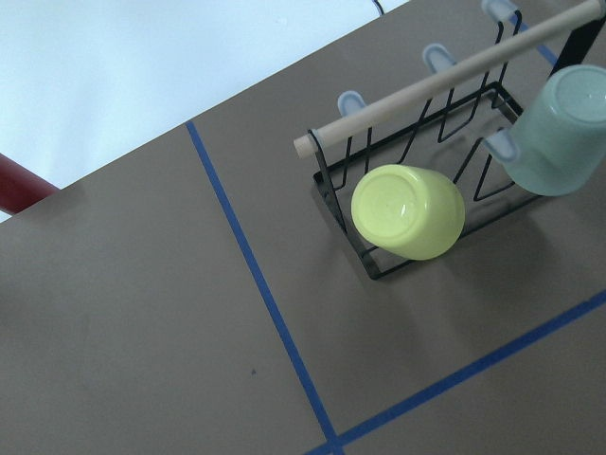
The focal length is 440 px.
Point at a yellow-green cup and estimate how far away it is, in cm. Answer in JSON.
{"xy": [407, 212], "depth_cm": 30.1}
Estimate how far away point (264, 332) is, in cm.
45.2
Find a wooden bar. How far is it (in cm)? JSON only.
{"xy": [445, 78], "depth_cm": 30.6}
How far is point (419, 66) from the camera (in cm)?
52.4
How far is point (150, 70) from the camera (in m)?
0.73
